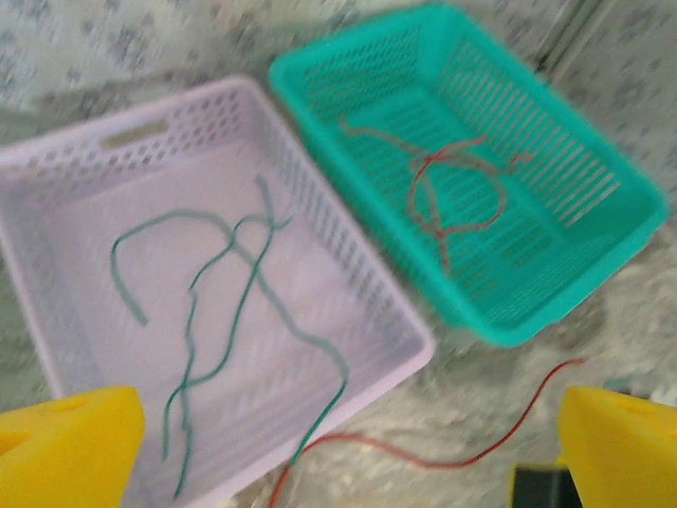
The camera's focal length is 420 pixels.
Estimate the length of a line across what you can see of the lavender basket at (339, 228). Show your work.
Physical size ~ 25.8 cm
Edge pixels: (43, 367), (330, 189)
Size in pixels = sqrt((330 - 43)**2 + (367 - 189)**2) = 338 px
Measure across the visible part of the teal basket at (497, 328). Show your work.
Physical size ~ 35.6 cm
Edge pixels: (361, 25), (586, 298)
Size in pixels = sqrt((586 - 361)**2 + (298 - 25)**2) = 354 px
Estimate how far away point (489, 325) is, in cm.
31.7
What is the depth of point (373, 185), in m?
0.485
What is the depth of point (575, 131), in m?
0.435
